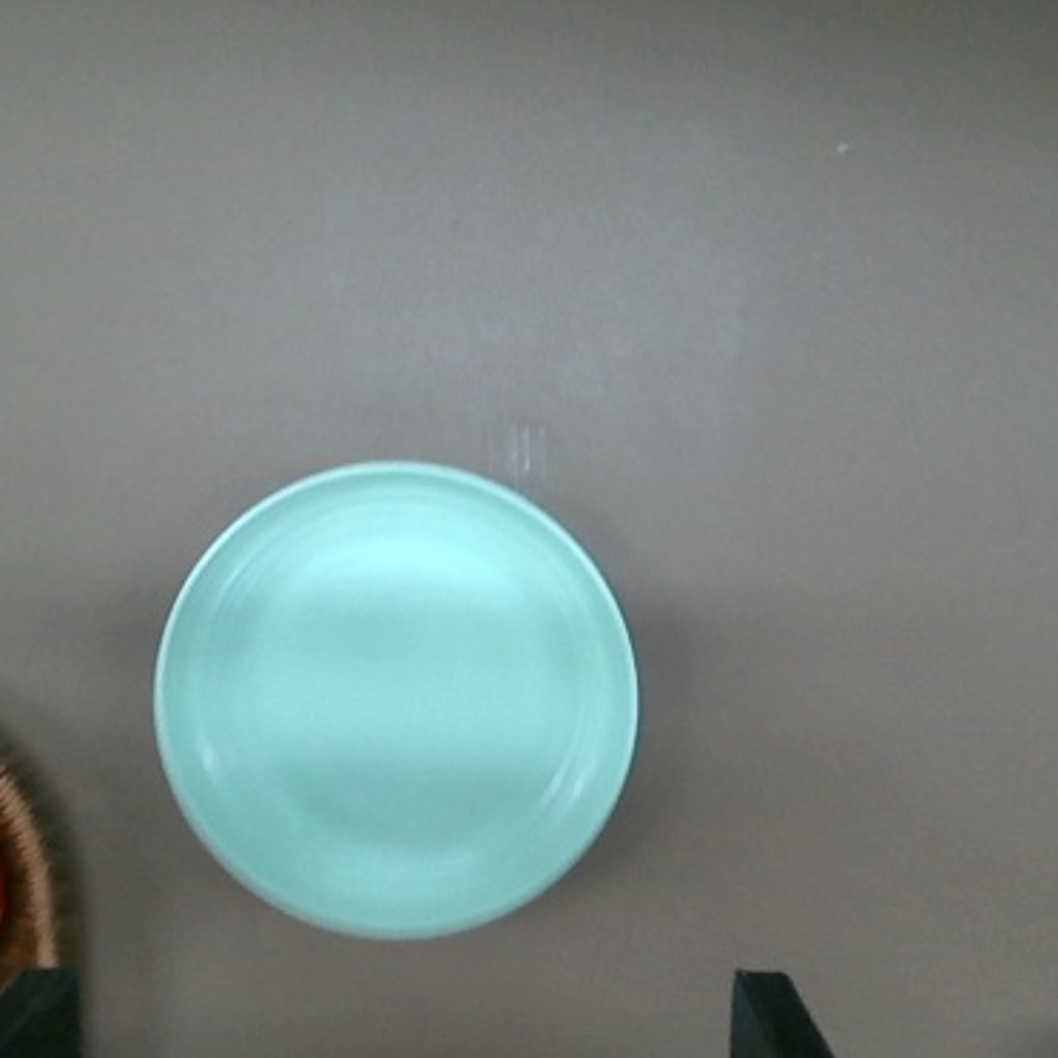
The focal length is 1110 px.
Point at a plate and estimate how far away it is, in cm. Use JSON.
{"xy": [396, 692], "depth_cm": 47.4}
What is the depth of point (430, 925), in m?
0.468
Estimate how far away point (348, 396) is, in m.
0.468
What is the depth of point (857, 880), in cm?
48.8
